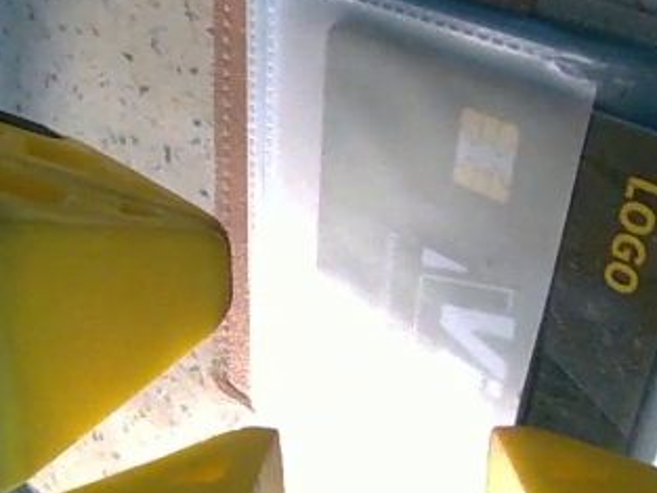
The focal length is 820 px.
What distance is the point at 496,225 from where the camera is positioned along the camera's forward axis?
105mm

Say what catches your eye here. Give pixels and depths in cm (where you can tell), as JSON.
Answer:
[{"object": "clear pocket", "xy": [412, 135]}, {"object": "dark card", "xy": [622, 282], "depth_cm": 9.6}]

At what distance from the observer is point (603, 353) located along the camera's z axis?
102 millimetres

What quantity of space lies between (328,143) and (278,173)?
15 millimetres

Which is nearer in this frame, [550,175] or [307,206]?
[550,175]

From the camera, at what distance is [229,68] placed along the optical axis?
151mm

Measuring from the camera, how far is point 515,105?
0.095m

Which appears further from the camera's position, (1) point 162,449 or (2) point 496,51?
(1) point 162,449

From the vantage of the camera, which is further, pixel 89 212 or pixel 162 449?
pixel 162 449

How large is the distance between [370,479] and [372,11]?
3.39 inches

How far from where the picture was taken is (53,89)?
0.203 m

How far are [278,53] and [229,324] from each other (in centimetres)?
7.8

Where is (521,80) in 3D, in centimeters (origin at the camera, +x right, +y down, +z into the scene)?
(2.2, -1.9, 9.3)

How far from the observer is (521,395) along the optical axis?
0.375 ft

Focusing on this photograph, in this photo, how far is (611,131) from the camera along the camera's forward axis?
89 mm

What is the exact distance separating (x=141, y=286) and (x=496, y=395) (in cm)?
5.1

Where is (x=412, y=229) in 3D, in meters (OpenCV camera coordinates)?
(0.012, -0.003, 0.116)

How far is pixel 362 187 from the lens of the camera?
0.121 meters
